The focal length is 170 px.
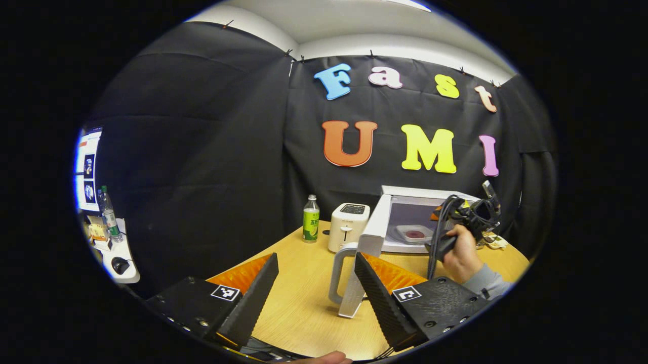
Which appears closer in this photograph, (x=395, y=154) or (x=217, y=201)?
(x=217, y=201)

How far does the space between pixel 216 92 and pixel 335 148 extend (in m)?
0.722

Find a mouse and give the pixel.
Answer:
[119,264]

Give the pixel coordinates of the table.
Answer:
(299, 313)

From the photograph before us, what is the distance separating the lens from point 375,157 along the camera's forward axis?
0.826m

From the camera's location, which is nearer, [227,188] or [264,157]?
[227,188]

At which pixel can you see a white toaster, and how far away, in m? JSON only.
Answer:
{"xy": [350, 220], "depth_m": 0.482}

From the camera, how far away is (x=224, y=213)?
67.4 cm

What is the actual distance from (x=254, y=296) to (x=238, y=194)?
76.0cm

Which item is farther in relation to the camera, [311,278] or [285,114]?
[285,114]

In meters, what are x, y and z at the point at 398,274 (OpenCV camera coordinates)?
(0.056, 0.076, 0.093)

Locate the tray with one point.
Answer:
(415, 233)

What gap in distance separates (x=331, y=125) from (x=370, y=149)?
27.4cm

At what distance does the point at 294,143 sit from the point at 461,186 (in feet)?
3.347

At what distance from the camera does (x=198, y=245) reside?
559 mm

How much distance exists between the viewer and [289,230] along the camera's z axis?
99.8cm

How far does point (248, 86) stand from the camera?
655mm

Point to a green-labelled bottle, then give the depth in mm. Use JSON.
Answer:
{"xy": [310, 218], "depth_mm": 572}

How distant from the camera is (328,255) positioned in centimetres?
49.2

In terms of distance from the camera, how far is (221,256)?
25.84 inches

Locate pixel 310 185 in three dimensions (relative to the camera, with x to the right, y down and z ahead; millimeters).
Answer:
(-69, 7, 914)

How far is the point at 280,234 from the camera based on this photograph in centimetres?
97.5
